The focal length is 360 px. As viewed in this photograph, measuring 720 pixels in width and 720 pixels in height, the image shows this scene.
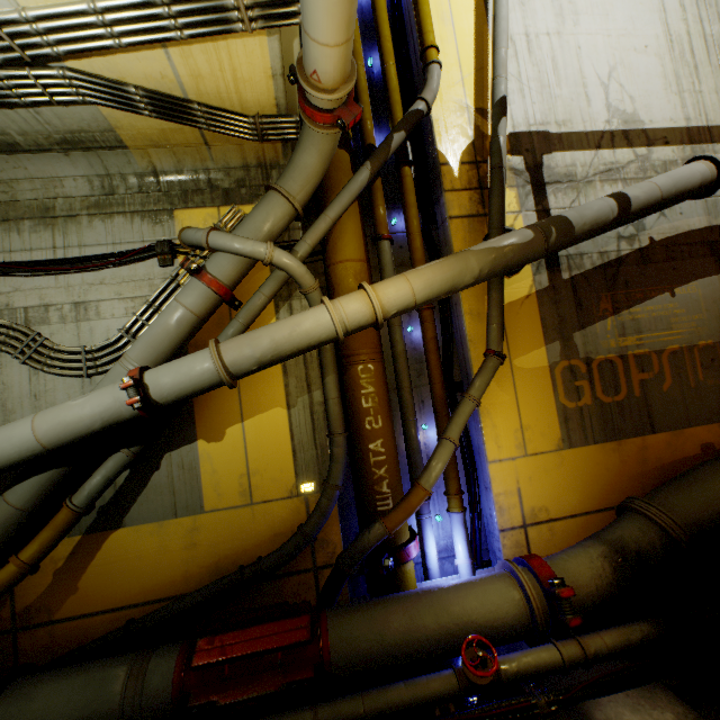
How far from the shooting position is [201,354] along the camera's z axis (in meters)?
4.18

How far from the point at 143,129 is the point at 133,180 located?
89 centimetres

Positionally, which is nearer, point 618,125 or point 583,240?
point 583,240

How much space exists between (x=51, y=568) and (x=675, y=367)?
397 inches

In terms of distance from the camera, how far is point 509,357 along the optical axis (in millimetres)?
5898

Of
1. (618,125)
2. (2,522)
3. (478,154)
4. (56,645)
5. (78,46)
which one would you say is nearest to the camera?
(78,46)

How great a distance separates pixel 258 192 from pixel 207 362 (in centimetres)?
305

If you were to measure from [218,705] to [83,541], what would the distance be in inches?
112

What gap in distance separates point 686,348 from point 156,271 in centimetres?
888

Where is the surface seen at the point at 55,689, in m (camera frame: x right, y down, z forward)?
(-3.19, 3.45, 3.77)

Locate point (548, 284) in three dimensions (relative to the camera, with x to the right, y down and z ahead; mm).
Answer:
(3198, -1289, 6109)

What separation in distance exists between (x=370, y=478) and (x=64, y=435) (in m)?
3.71

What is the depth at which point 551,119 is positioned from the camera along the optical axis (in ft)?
21.0

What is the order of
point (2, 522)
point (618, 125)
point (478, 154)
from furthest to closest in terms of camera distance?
point (618, 125), point (478, 154), point (2, 522)

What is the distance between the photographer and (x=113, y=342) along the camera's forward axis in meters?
5.10

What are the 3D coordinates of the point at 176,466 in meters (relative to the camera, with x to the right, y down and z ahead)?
(-2.62, 1.51, 5.12)

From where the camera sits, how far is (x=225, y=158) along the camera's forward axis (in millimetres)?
5398

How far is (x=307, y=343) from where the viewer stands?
4.36 meters

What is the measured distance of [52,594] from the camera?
479cm

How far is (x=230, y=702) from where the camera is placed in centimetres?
363

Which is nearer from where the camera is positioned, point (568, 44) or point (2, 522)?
point (2, 522)

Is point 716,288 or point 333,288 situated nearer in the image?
point 333,288

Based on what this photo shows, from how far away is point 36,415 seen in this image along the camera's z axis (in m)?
3.94
